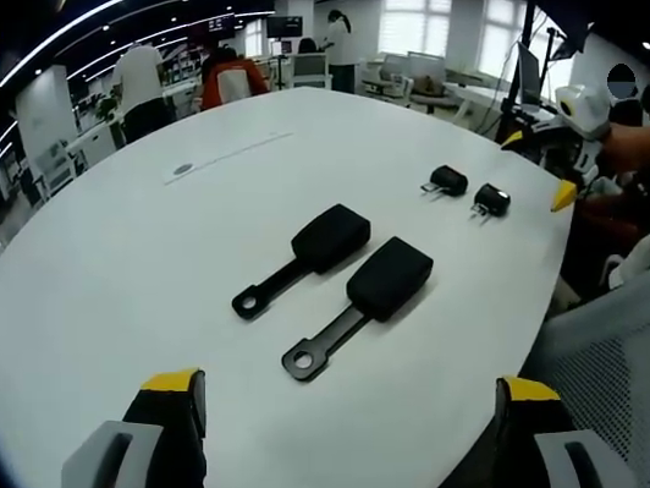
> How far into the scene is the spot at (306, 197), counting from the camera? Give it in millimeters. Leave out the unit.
338
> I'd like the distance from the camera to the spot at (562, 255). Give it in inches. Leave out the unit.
10.0
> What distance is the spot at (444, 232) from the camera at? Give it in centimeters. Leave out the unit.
28.6
